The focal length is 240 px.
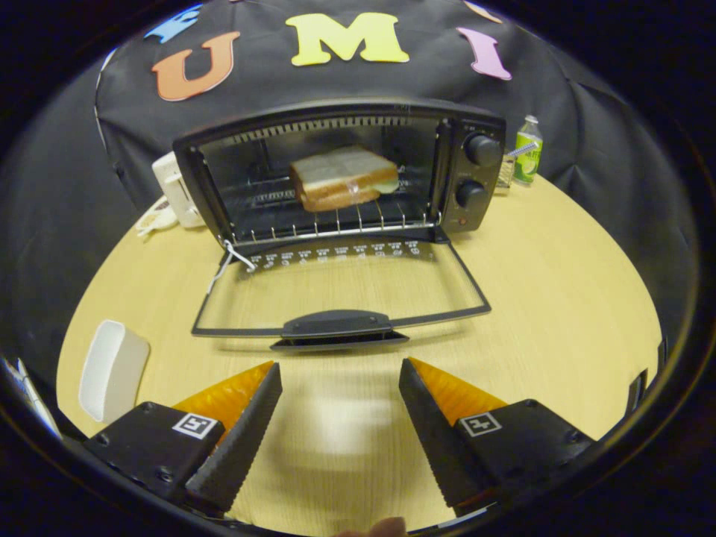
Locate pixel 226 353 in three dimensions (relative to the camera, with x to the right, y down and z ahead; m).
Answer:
(-0.130, 0.098, 0.199)

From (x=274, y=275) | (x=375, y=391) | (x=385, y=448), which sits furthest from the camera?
(x=274, y=275)

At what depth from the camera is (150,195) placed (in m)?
0.612

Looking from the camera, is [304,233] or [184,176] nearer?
[184,176]

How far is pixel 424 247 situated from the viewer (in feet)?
0.984

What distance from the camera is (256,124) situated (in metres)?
0.166

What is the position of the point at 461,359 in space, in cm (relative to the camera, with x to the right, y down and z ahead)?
(9.6, 9.4, 19.2)

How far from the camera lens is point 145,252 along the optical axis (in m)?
0.332

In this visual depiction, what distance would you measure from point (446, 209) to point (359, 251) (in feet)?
0.401

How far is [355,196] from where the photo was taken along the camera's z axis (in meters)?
0.259

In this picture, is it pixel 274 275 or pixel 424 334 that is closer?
pixel 424 334

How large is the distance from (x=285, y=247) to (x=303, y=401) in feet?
0.706

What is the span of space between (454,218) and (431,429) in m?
0.264

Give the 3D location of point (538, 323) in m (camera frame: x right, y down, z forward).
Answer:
(0.208, 0.070, 0.209)

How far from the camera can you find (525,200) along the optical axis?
411 mm

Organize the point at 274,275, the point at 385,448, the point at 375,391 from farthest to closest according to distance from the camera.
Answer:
the point at 274,275, the point at 375,391, the point at 385,448

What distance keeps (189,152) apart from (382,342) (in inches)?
10.98

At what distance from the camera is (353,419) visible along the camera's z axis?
155 millimetres

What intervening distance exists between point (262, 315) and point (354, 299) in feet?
0.323

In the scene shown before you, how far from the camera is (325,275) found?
272 mm

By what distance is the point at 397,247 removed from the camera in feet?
0.985

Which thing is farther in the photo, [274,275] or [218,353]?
[274,275]

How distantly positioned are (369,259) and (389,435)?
220mm
